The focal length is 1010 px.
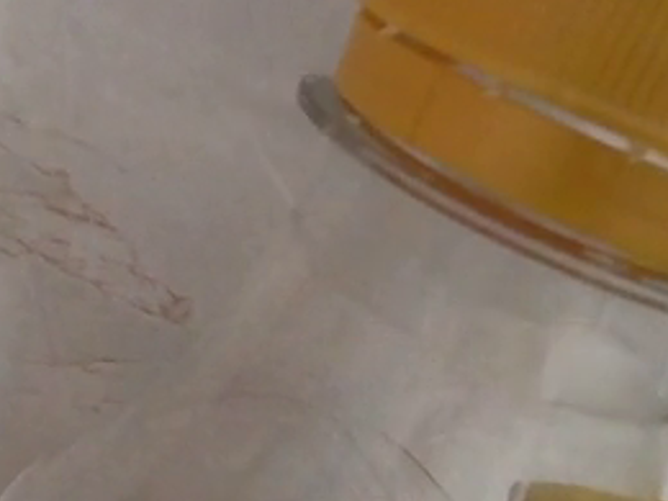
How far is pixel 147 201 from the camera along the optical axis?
114 millimetres

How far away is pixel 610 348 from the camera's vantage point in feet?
0.37

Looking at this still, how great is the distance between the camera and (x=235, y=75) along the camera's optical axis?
10.9 centimetres

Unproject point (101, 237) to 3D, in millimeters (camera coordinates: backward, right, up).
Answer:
(-115, -27, 1)

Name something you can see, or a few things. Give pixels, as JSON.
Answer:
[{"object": "clear orange-capped bottle", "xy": [391, 386]}]

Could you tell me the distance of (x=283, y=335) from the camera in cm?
11.7

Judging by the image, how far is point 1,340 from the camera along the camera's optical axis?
11.9 cm

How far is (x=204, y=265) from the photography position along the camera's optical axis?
11.7 centimetres

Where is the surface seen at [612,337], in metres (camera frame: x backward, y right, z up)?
(-0.114, 0.029, -0.009)

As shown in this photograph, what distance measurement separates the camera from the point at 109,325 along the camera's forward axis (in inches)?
4.69

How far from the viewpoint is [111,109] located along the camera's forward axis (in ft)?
0.36
